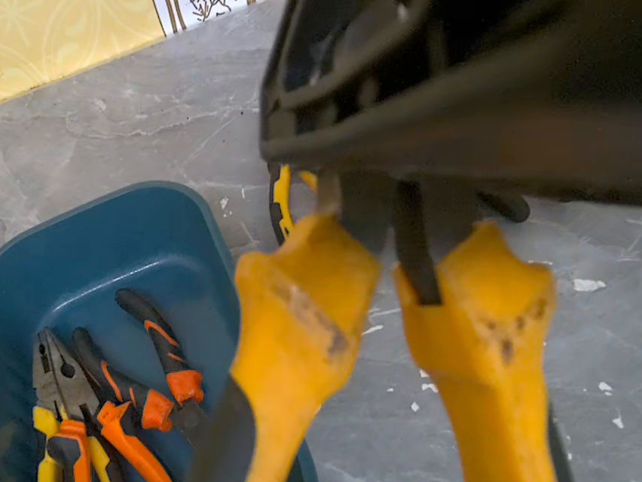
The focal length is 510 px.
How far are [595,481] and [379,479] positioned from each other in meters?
0.095

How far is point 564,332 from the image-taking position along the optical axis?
0.313 m

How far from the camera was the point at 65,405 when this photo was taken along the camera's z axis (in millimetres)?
270

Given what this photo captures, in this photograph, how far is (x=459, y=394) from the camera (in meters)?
0.084

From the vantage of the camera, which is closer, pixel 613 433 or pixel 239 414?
pixel 239 414

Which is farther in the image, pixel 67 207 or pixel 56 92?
pixel 56 92

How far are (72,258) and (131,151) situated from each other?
5.86 inches

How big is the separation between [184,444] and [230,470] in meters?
0.231

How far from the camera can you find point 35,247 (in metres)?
0.302

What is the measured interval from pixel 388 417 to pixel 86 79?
1.479ft

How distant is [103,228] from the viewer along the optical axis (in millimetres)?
321

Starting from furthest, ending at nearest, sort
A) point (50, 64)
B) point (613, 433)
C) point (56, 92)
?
1. point (50, 64)
2. point (56, 92)
3. point (613, 433)

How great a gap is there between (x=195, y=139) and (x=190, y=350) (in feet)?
0.656

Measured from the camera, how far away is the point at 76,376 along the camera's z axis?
0.921 feet

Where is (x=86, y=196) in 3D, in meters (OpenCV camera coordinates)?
(-0.204, -0.038, 0.412)

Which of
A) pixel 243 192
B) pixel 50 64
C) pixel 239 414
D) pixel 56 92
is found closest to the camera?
pixel 239 414

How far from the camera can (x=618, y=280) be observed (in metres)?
0.331

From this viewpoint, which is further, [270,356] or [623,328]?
[623,328]

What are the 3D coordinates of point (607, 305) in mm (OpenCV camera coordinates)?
(148, 35, 321)

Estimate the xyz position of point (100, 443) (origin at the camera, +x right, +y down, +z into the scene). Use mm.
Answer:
(-126, 110, 264)

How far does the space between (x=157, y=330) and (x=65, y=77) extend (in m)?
0.399

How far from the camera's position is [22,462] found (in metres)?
0.255

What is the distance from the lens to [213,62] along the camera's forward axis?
508 mm
